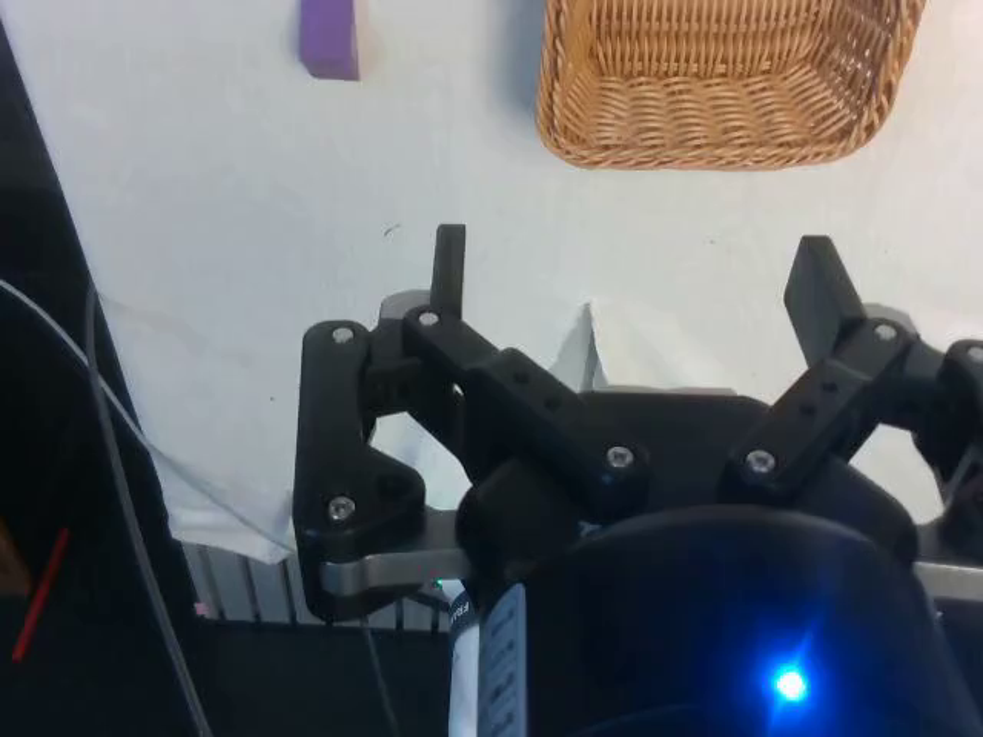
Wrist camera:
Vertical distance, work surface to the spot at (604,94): 2.6 cm
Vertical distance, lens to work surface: 52.9 cm
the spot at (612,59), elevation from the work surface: 1.5 cm
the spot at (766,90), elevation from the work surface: 2.0 cm
